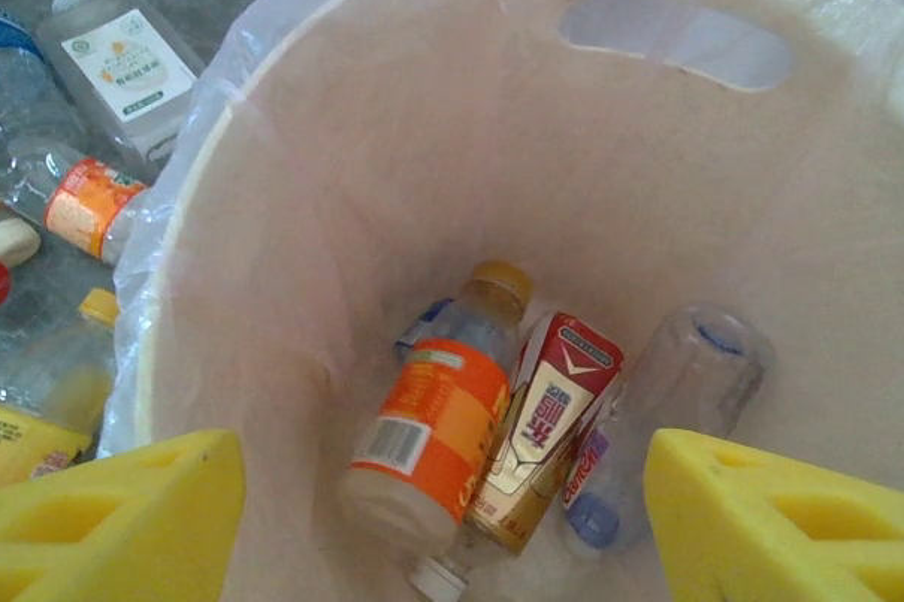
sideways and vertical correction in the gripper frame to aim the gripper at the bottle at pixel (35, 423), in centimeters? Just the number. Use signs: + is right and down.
-22.6, 15.8
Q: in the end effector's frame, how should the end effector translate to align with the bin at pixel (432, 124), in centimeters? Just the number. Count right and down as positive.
-0.5, -1.3
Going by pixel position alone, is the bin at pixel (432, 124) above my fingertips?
yes
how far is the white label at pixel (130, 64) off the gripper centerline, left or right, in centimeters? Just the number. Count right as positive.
-22.8
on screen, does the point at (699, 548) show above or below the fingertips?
below
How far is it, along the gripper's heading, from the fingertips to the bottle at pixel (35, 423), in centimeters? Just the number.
17.3
